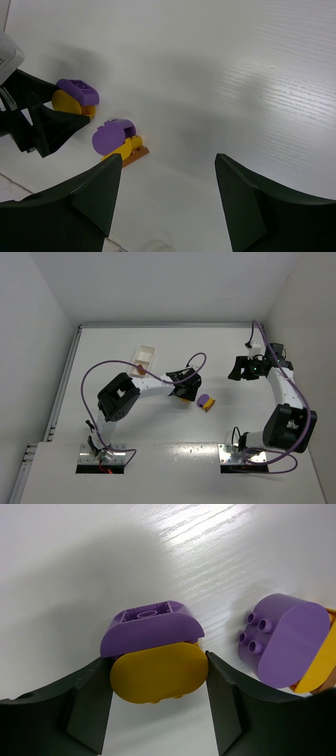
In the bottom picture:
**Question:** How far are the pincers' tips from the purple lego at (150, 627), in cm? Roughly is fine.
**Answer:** 4 centimeters

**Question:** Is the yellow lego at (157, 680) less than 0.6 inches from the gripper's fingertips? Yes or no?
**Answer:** No

